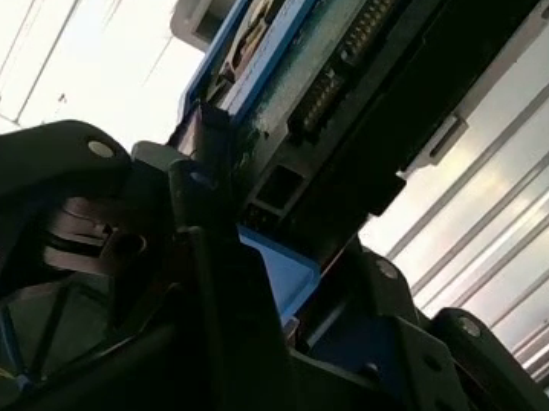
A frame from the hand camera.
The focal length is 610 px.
Give the depth of the point at column 508, row 61 relative to the camera.
A. 412 millimetres
B. 659 millimetres
A.
Hey, which is nearer the camera, the point at column 217, row 152 or the point at column 490, row 141?
A. the point at column 490, row 141
B. the point at column 217, row 152
B.
Does the point at column 22, row 176 or the point at column 338, row 147 sit farther from the camera?
A. the point at column 338, row 147
B. the point at column 22, row 176
A.
depth of the point at column 38, row 130
A. 105 millimetres
B. 191 millimetres
A.
